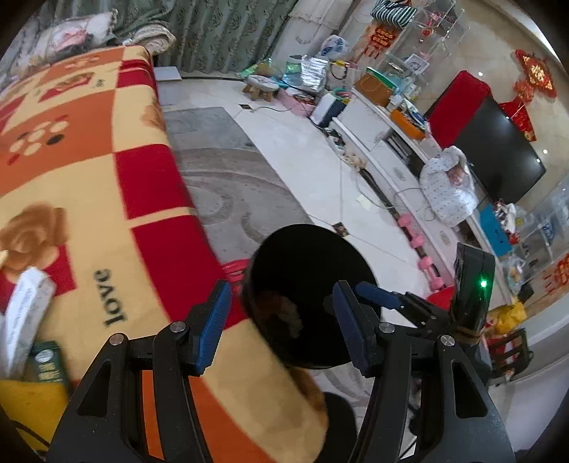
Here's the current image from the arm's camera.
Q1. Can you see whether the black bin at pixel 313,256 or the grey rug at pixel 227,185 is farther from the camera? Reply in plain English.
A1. The grey rug.

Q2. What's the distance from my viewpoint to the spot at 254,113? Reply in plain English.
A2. I'd say 1.58 m.

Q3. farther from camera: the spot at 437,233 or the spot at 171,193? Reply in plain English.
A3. The spot at 437,233 lies farther out.

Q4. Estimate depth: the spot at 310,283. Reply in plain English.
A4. It's roughly 0.40 m from the lens.

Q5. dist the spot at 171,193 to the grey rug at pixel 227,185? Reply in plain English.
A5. Just about 0.87 m.

